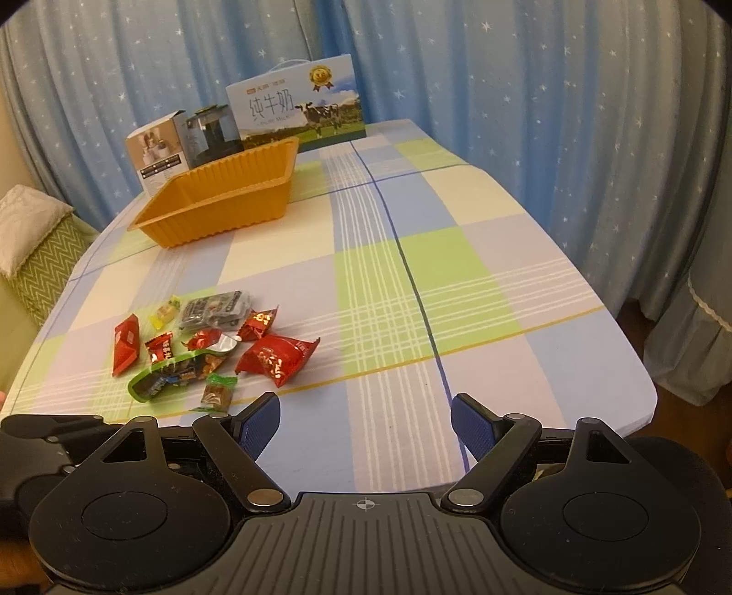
closer to camera (point [137, 88] vs point [258, 338])	Point [258, 338].
estimated 3D distance, point [594, 300] to point [137, 88]	137.6 centimeters.
point [207, 257]-point [265, 333] closer to camera	Point [265, 333].
excess range of point [534, 291] relative to point [573, 460]	22.9 centimeters.
estimated depth of point [594, 300]	27.0 centimeters.
